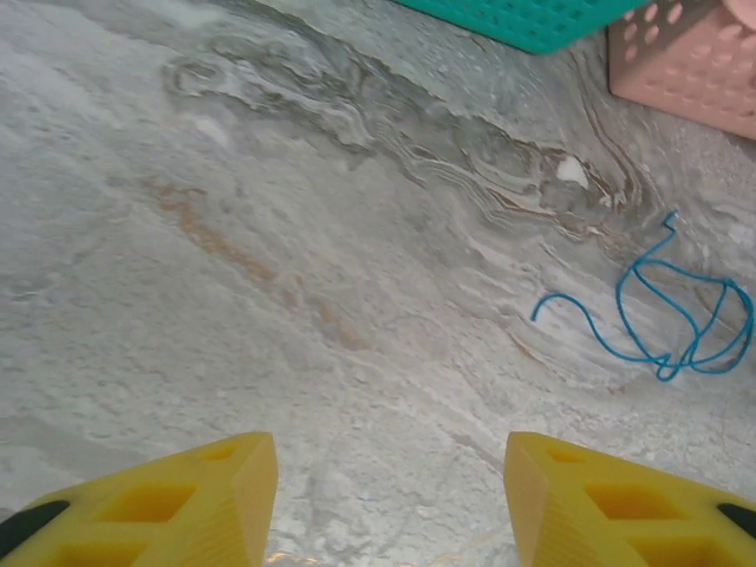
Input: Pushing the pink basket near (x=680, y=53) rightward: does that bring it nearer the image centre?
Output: No.
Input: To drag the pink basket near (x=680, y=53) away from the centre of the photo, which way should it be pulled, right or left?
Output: Right.
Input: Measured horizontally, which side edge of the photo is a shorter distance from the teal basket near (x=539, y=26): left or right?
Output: Right.
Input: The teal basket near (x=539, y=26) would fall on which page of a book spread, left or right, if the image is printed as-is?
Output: Right.
